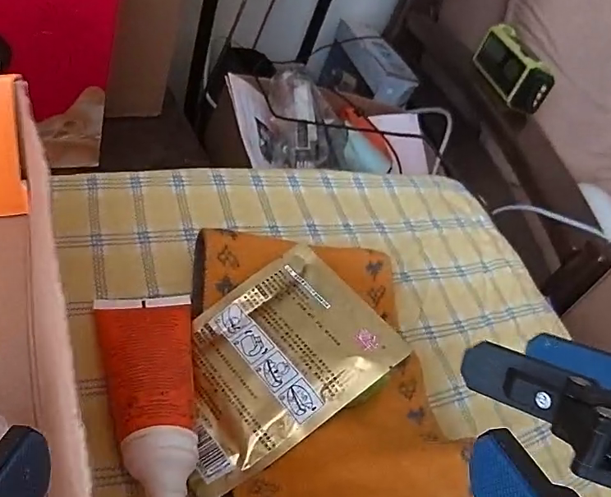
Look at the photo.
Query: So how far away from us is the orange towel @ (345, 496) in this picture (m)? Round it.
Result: Roughly 0.19 meters from the viewpoint.
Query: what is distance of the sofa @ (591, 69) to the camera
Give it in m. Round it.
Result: Estimated at 0.87 meters.
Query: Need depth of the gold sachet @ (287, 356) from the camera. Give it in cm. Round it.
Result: It's about 24 centimeters away.
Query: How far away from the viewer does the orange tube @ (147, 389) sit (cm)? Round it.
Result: Somewhere near 21 centimeters.
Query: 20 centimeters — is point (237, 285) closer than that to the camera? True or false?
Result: false
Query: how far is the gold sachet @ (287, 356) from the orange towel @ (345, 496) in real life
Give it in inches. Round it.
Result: That's roughly 3 inches.
